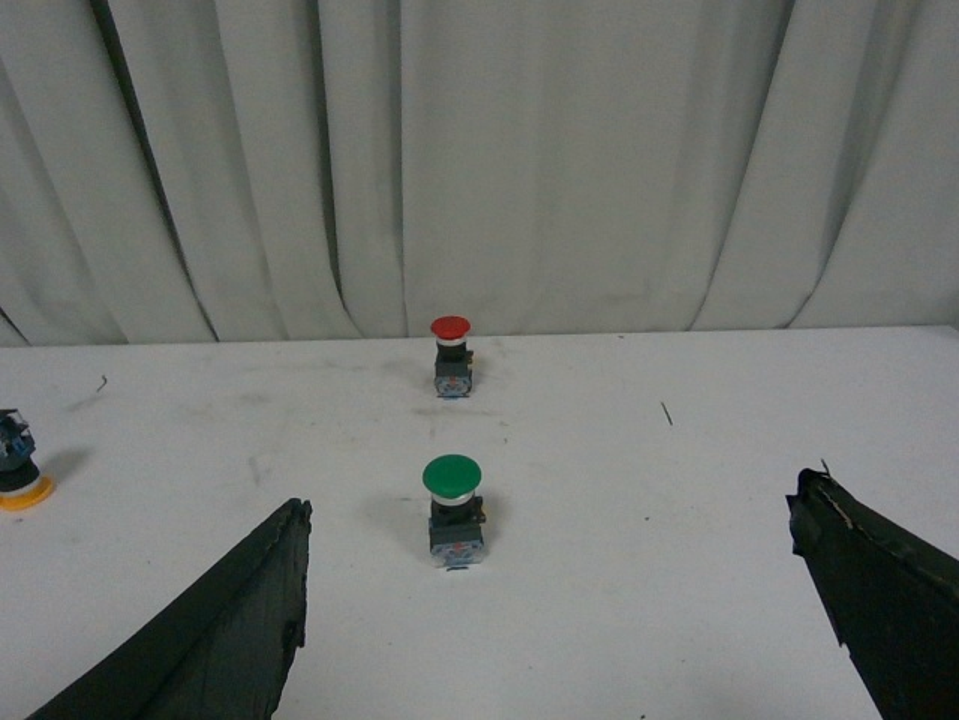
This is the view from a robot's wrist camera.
How broad is the green button located at x=451, y=476 in m? Round it. Answer in a sentence. -> The real width of the green button located at x=451, y=476 is roughly 0.04 m.
Which of the two, the green button located at x=451, y=476 or the red-capped button located at x=451, y=326, is further from the camera? Answer in a sentence. -> Comparing the green button located at x=451, y=476 with the red-capped button located at x=451, y=326, the object at greater depth is the red-capped button.
Work out how far the green button located at x=451, y=476 is from the red-capped button located at x=451, y=326. I need it in m. Round it. Answer in a sentence. -> As the crow flies, the green button located at x=451, y=476 to the red-capped button located at x=451, y=326 is 0.21 m.
